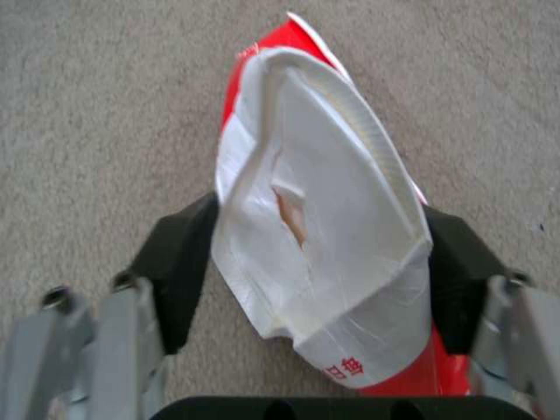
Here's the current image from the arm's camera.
### How far away does the spot at x=98, y=201 sit from the point where this was shot in centimetres? Roughly is fine. Answer in a sentence.
The spot at x=98, y=201 has a depth from the camera of 16 centimetres.

### I'd like the distance from the camera to the spot at x=539, y=380. [centimetres] Roughly is fine. Answer in a sentence.
From the lens, the spot at x=539, y=380 is about 6 centimetres away.

### What is the depth value of the spot at x=37, y=194 in centimetres? Roughly is fine. Answer in a sentence.
The spot at x=37, y=194 appears at a camera distance of 16 centimetres.

### Could you estimate how far the spot at x=192, y=199 is from the camera in centimetres? Roughly is fine. Answer in a sentence.
The z-distance from the camera to the spot at x=192, y=199 is 16 centimetres.

